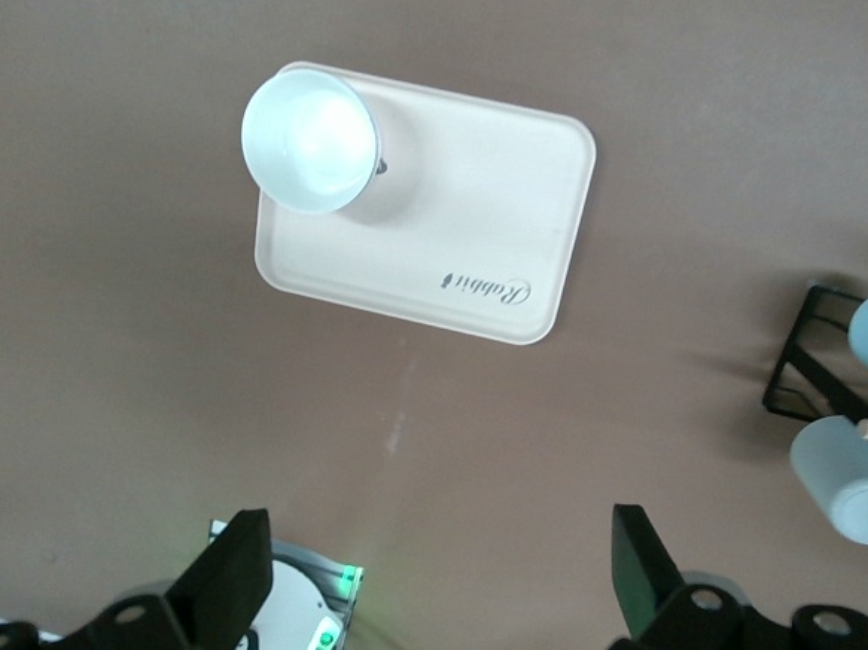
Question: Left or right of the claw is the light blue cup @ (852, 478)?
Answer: right

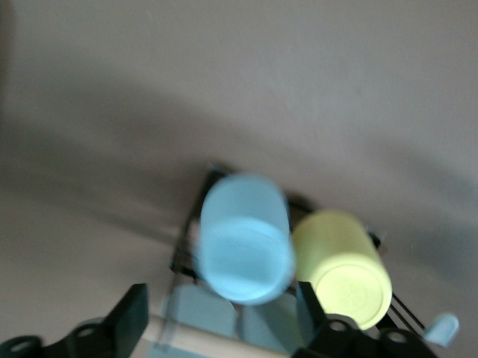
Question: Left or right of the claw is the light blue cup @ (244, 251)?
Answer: right

